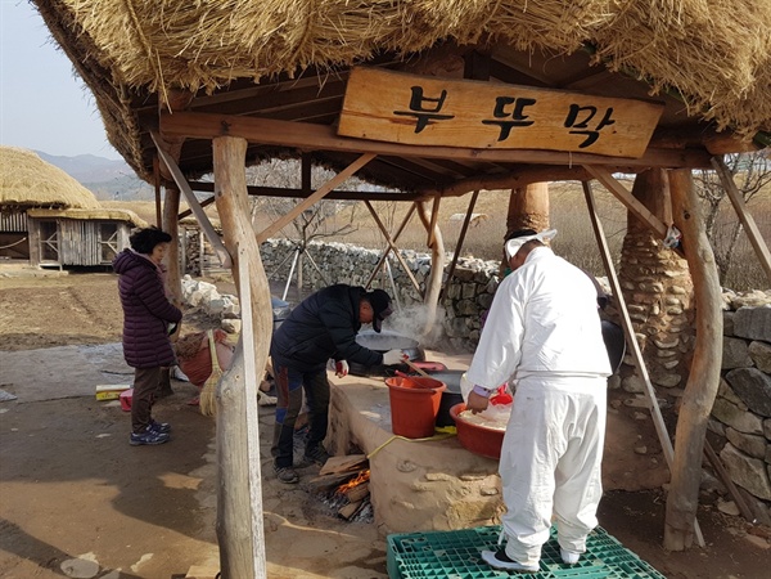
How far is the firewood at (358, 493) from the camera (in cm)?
406.2
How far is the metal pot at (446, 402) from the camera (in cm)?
375.0
